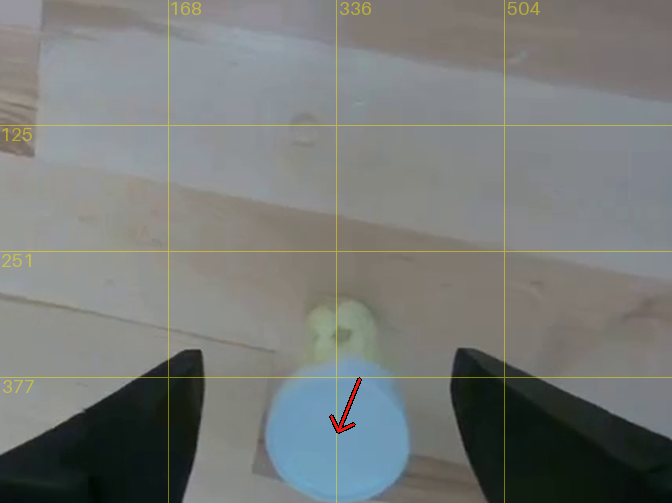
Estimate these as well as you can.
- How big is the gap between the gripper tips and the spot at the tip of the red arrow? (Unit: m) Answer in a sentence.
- The spot at the tip of the red arrow lies roughly 0.017 m from the fingertips.
